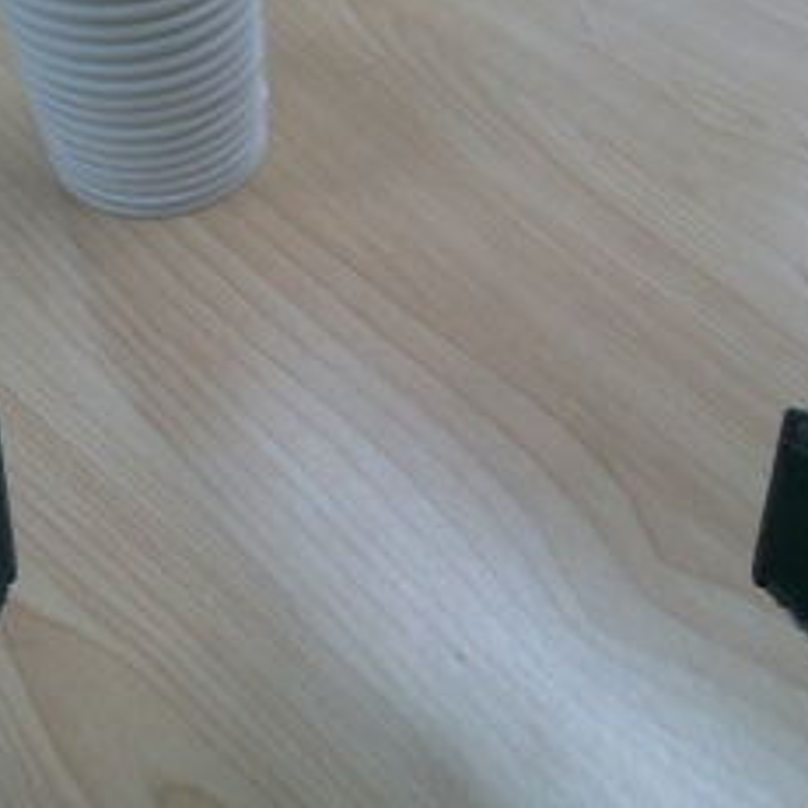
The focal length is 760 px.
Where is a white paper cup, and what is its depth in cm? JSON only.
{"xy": [138, 40], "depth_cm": 18.7}
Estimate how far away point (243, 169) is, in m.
0.24
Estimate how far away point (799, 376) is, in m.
0.21
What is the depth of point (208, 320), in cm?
22.0
